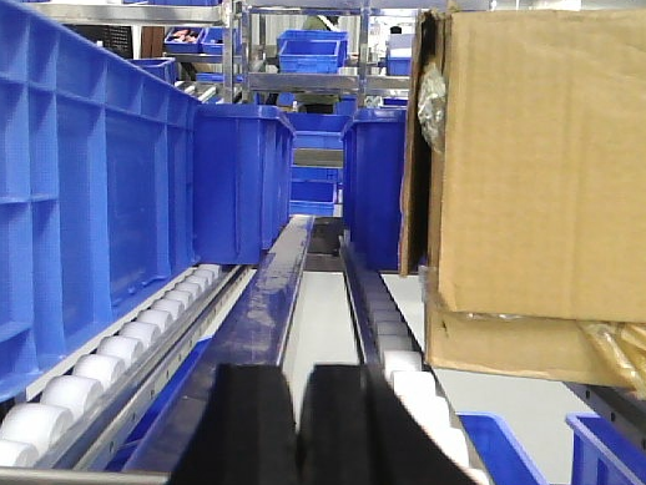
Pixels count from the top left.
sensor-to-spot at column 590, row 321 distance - 33.8 cm
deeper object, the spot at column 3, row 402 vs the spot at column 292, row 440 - the spot at column 3, row 402
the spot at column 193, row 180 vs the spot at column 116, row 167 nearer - the spot at column 116, row 167
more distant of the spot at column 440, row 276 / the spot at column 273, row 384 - the spot at column 440, row 276
